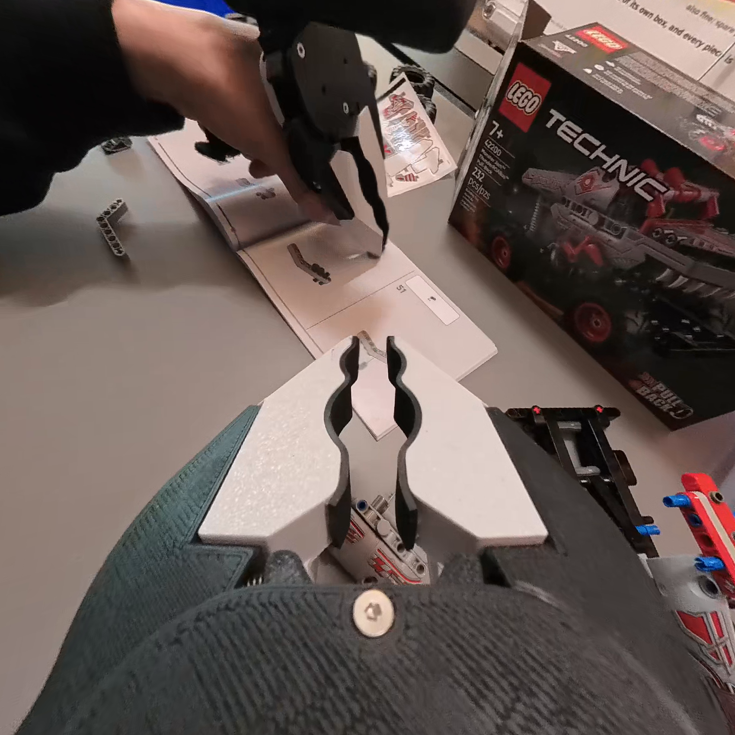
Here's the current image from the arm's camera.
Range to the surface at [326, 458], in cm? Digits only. 7.9
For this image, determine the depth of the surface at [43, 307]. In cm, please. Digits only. 24.9
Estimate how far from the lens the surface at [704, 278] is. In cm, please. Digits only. 20.3
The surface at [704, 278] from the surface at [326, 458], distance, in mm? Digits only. 253
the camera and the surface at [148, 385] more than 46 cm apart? no
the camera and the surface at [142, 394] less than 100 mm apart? no
